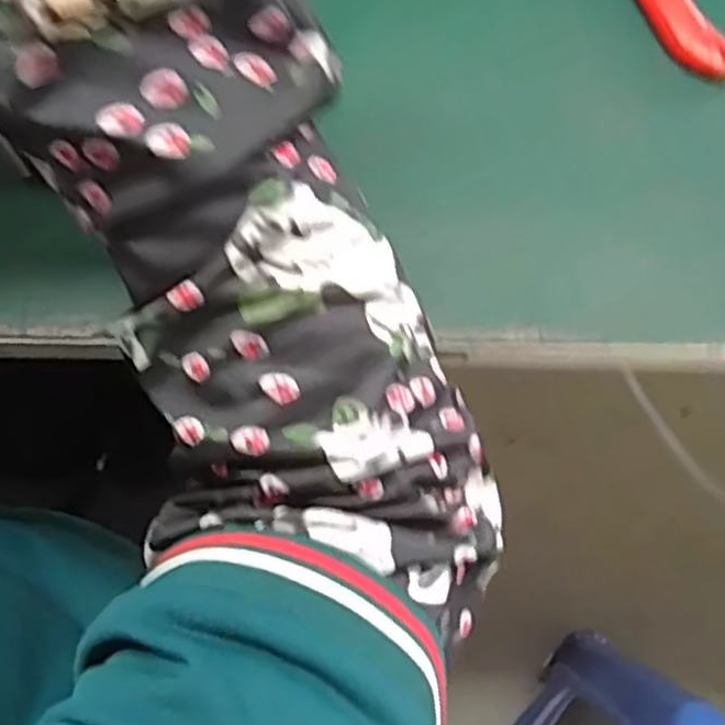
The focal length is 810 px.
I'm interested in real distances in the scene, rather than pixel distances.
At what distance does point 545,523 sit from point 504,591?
103 mm

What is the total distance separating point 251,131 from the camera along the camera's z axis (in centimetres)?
19.1

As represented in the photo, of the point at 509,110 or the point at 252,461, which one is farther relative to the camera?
the point at 509,110

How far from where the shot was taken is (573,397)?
1.034m

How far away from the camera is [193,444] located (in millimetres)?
211

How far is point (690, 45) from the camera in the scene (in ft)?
1.210

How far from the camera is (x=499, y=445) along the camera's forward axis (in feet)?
3.461

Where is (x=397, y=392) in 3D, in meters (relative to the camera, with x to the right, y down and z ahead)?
(0.009, 0.008, 0.211)

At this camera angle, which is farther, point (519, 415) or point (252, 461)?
point (519, 415)

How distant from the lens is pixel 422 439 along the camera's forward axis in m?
0.211

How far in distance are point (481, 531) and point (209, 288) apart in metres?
0.098

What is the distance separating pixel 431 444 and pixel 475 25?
0.264 metres

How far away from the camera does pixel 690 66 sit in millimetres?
372

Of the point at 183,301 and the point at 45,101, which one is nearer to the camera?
the point at 45,101

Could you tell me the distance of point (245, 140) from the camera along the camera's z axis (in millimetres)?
190

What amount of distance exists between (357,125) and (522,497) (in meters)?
0.757

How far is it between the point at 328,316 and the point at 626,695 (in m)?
0.593

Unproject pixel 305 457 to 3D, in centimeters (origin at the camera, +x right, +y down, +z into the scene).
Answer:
(-1.4, 2.4, 20.2)

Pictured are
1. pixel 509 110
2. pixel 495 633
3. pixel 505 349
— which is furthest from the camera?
pixel 495 633

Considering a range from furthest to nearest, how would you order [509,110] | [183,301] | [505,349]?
[509,110], [505,349], [183,301]

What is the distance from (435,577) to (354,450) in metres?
0.044

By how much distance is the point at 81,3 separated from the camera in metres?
0.168

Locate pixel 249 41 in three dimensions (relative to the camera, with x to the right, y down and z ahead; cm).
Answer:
(-2.6, -7.4, 19.2)
